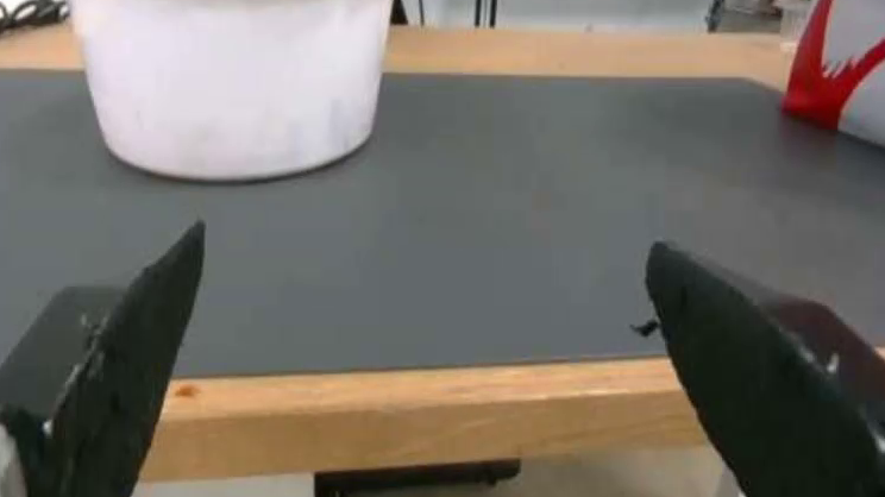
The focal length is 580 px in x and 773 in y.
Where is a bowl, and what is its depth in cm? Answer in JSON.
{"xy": [231, 57], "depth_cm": 32.2}
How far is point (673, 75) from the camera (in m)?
0.62
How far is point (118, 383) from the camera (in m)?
0.09
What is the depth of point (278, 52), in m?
0.33
